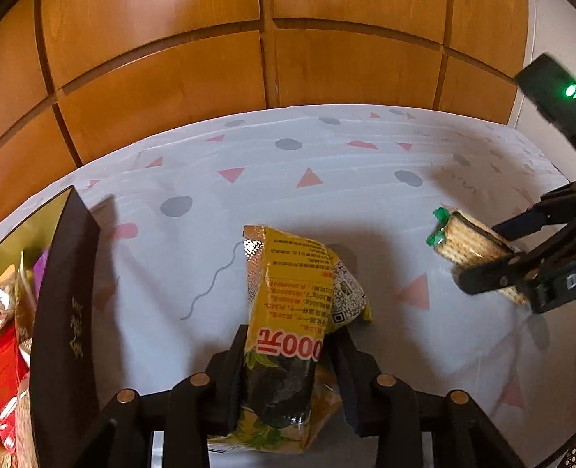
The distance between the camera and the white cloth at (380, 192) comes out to 21.4 cm.
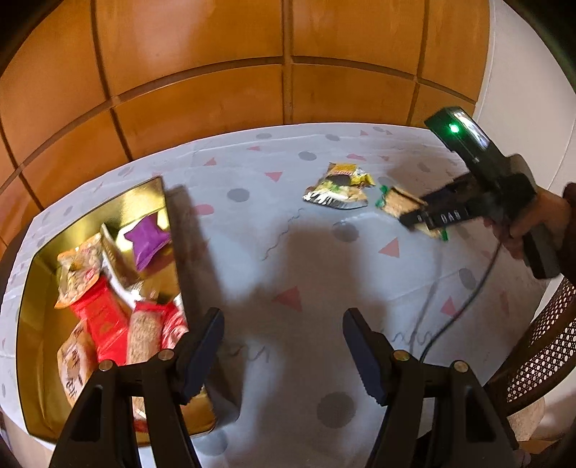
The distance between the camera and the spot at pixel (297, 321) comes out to 18.1 cm.
